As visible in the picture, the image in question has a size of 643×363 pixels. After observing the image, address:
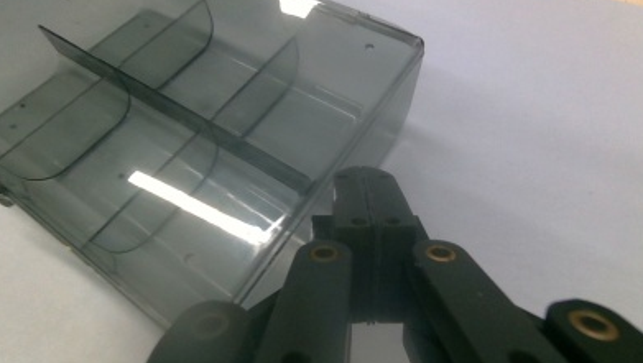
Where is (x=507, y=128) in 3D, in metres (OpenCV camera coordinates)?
(0.087, -0.025, 0.165)

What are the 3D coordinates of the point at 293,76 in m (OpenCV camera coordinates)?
(-0.015, -0.055, 0.186)

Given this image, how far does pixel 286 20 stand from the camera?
209mm

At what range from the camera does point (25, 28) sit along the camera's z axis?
0.182 m

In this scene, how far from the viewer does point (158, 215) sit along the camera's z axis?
0.496 ft

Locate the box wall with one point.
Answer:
(326,183)

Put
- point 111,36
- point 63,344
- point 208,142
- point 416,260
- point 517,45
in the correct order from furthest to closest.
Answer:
point 111,36, point 517,45, point 208,142, point 63,344, point 416,260

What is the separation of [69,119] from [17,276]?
0.079 metres

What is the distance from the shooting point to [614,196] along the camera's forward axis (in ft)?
0.477

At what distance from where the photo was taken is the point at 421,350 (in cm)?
6.8

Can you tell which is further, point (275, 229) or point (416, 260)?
point (275, 229)

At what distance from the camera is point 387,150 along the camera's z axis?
6.36 inches

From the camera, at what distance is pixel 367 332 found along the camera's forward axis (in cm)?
12.6

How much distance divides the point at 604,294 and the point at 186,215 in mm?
162

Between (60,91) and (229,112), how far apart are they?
0.097 meters

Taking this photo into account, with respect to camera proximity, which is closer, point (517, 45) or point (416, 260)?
point (416, 260)

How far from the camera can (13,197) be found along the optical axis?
160mm
